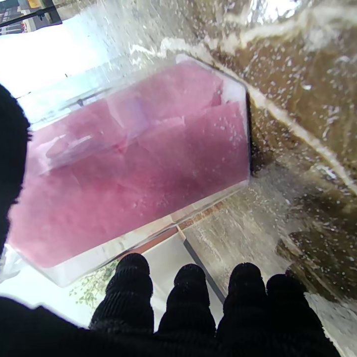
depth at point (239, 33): 96 millimetres
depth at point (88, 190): 93 millimetres
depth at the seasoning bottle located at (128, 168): 97 millimetres
